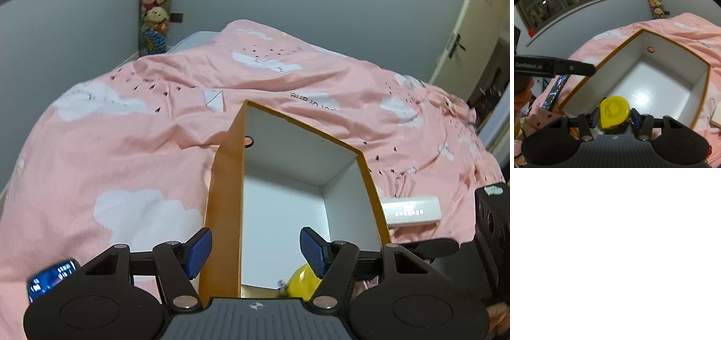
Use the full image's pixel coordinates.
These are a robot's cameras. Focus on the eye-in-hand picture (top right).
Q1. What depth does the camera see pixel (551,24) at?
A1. 77.5cm

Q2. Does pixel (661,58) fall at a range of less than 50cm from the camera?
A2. yes

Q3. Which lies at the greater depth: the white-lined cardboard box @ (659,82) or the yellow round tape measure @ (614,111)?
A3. the white-lined cardboard box

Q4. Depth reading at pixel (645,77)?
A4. 29.3cm

